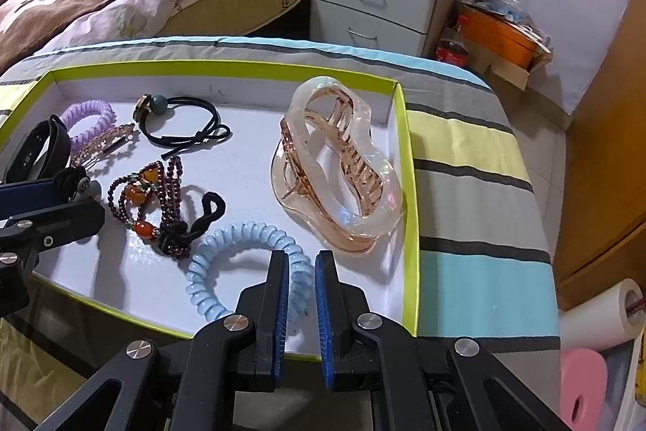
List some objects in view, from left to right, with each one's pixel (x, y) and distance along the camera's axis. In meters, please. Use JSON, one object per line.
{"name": "black wristband", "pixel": [53, 130], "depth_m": 0.158}
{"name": "purple coil hair tie", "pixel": [75, 113], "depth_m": 0.197}
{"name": "dark red beaded bracelet", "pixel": [128, 195], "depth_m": 0.152}
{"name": "black cord bracelet", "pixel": [215, 130], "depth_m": 0.189}
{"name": "light blue coil hair tie", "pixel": [302, 271], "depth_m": 0.137}
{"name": "orange box", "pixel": [488, 31], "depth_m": 0.798}

